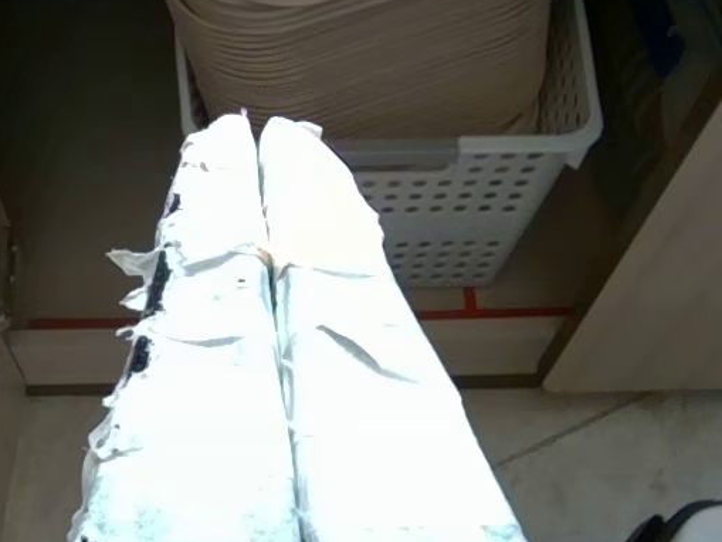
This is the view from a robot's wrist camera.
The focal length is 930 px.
Query: Which object lies further away from the lens, pixel (356, 144) or pixel (143, 166)?
A. pixel (356, 144)
B. pixel (143, 166)
Result: B
Query: Which object lies further away from the lens, pixel (37, 454) or pixel (324, 24)?
A. pixel (37, 454)
B. pixel (324, 24)
Result: A
Query: how far is pixel (324, 24) from pixel (37, 454) in real life
A. 23 centimeters
B. 12 centimeters
C. 43 centimeters
Result: C
Query: What's the as-the-crow-flies distance from pixel (143, 166) to pixel (660, 500)?
A. 195 centimeters
B. 98 centimeters
C. 24 centimeters
D. 49 centimeters
Result: D
Query: how far is it pixel (34, 266) to pixel (563, 412)
A. 11 centimeters
B. 45 centimeters
C. 22 centimeters
D. 89 centimeters
Result: B
Query: At what distance from the camera does pixel (660, 500) appear?
A. 164 centimeters
B. 36 centimeters
C. 350 centimeters
D. 77 centimeters
Result: D
Query: Depth estimate for pixel (34, 266), please.
A. 71 centimeters
B. 19 centimeters
C. 37 centimeters
D. 136 centimeters
Result: A
Query: How far from the camera would you say pixel (563, 412) is?
A. 174 centimeters
B. 80 centimeters
Result: B
